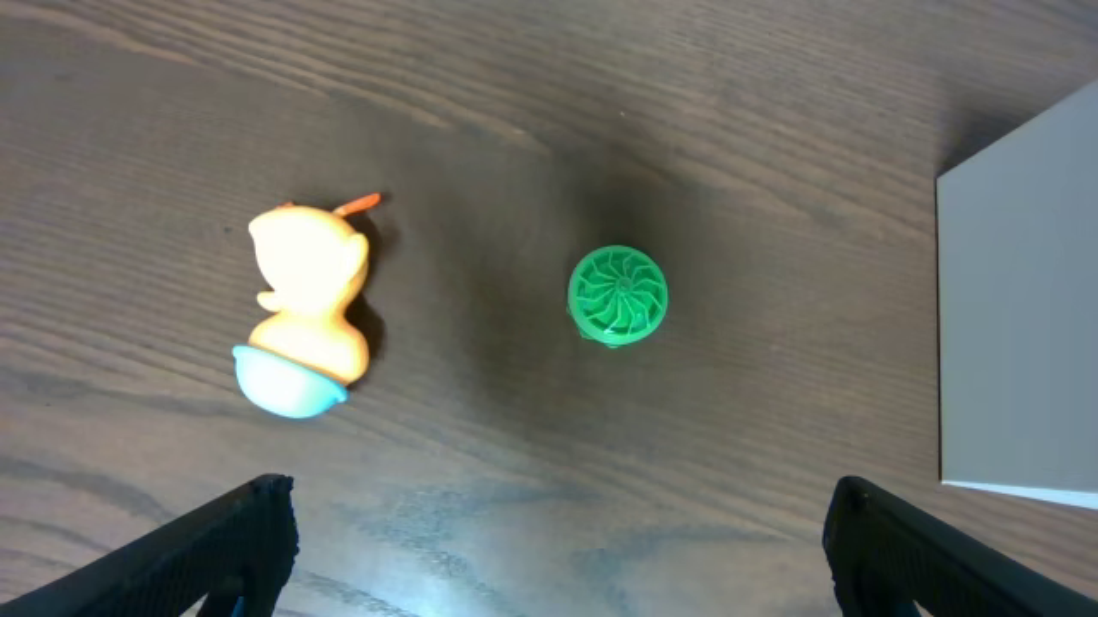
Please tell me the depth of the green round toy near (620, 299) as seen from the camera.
11.1 inches
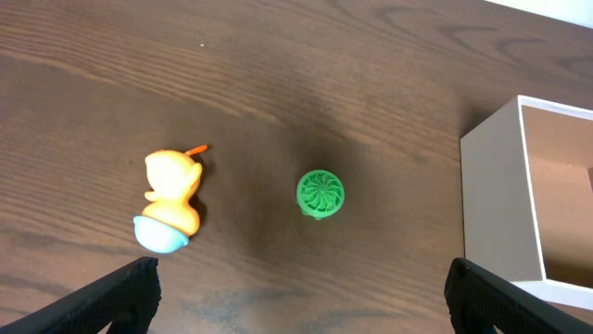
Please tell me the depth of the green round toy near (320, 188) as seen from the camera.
12.6 inches
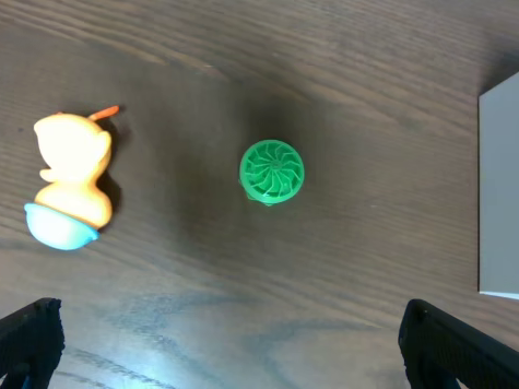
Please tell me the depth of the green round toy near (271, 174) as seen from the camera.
11.0 inches
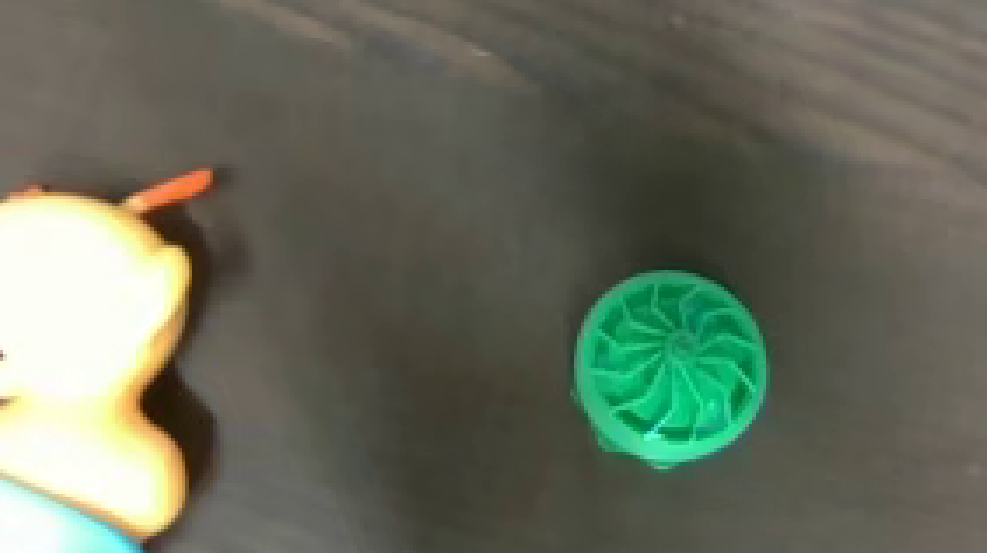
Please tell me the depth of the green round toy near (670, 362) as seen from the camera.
11.8 inches
